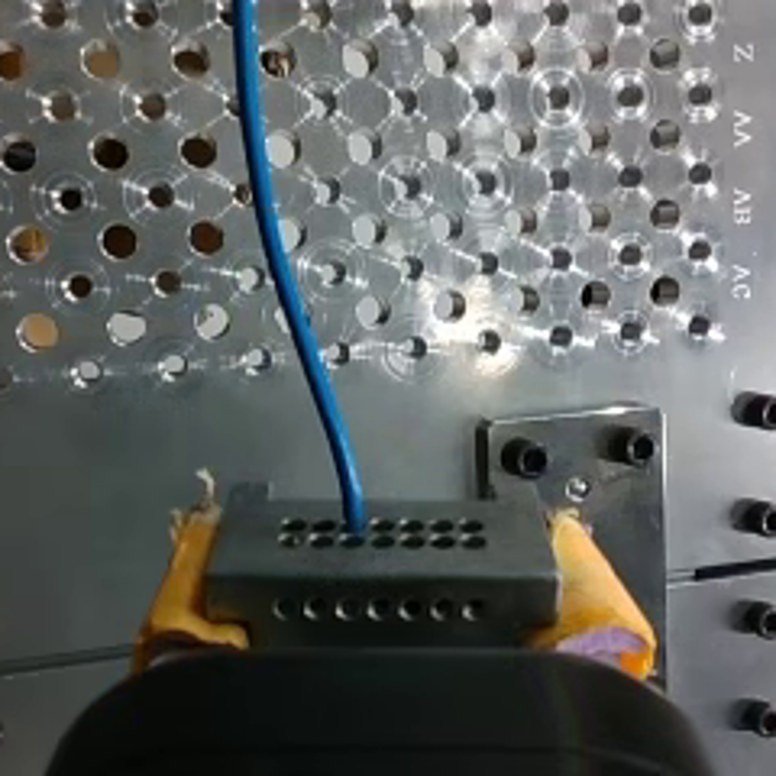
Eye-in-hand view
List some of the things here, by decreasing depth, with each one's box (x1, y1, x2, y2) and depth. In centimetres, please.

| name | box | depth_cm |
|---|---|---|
| small metal plate | [475, 407, 669, 643] | 26.0 |
| black bolt | [611, 430, 660, 469] | 25.7 |
| black bolt | [501, 436, 550, 479] | 24.8 |
| small metal plate | [207, 488, 559, 647] | 10.8 |

